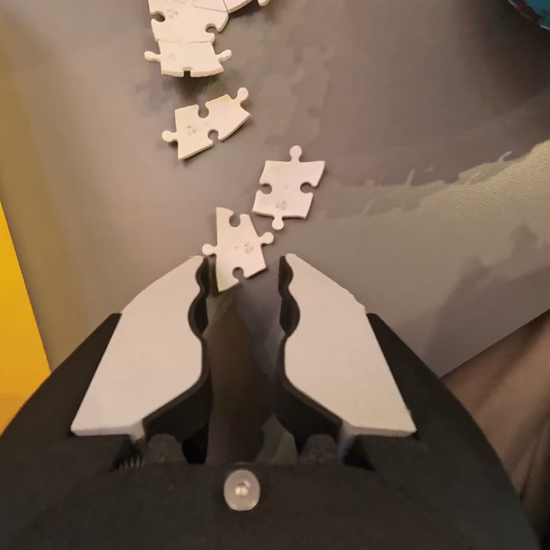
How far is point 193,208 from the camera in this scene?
0.15 metres

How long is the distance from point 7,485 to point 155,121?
0.15m

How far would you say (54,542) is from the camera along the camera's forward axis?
0.128 feet

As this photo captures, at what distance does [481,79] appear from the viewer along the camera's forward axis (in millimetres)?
154

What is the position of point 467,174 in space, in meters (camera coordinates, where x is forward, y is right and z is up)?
(0.152, 0.088, 0.047)

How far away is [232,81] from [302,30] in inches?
1.65

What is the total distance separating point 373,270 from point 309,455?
0.11 meters

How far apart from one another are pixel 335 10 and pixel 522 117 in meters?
0.10

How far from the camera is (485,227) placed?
0.15 m

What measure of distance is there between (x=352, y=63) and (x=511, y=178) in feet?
0.30

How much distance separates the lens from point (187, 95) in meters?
0.15

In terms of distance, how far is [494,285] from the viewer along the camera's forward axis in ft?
0.49

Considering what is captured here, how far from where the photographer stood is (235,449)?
143mm

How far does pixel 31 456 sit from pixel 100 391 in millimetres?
16

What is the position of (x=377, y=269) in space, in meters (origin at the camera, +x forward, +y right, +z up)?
(0.149, 0.047, 0.003)

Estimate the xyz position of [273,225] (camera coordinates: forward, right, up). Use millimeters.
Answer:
(146, -2, 24)

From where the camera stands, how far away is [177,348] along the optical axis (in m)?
0.08

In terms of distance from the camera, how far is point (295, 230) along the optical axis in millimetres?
148
